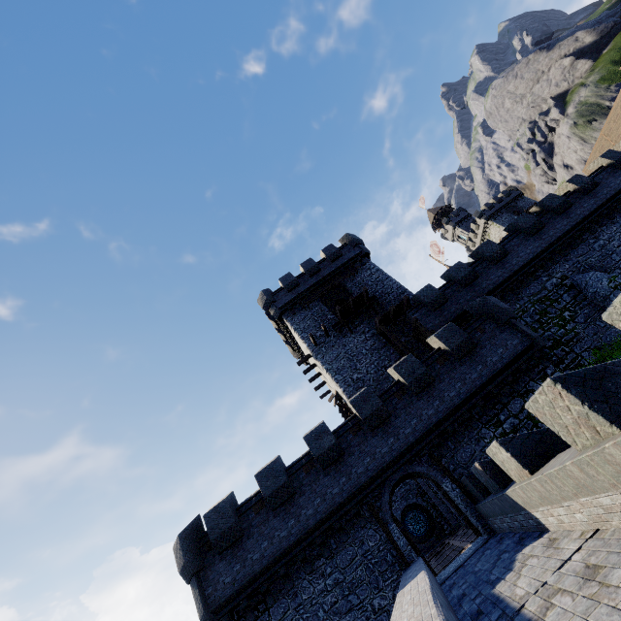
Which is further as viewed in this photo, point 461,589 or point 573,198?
point 573,198

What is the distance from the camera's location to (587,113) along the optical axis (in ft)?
226

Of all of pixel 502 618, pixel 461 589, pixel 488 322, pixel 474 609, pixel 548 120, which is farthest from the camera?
pixel 548 120

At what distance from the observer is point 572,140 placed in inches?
2820

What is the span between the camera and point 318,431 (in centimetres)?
1595

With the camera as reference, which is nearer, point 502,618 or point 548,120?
point 502,618

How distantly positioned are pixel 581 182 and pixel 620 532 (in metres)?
28.8

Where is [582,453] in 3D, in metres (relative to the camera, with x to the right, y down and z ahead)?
(4.28, 2.25, 4.88)

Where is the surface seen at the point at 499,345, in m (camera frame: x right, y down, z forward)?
(10.08, 1.89, 16.58)

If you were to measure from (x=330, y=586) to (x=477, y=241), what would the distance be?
72.3 meters

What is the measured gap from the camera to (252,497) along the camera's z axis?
15500 mm

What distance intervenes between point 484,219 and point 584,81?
147 feet

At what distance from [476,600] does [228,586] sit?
11160mm

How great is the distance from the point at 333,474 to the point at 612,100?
3758 inches

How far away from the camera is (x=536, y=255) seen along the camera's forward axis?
22.3 m

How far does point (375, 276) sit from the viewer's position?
28.0m

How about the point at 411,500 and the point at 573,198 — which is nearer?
the point at 573,198

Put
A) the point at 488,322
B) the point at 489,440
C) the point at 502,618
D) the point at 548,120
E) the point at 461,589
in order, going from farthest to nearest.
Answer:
the point at 548,120, the point at 488,322, the point at 489,440, the point at 461,589, the point at 502,618

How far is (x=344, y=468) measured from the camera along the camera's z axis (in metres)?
15.1

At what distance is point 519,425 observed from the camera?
14.7 meters

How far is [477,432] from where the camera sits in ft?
49.1

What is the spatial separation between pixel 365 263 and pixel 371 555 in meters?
21.8

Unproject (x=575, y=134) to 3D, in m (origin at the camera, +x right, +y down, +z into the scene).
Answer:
(60.47, -40.13, 70.75)
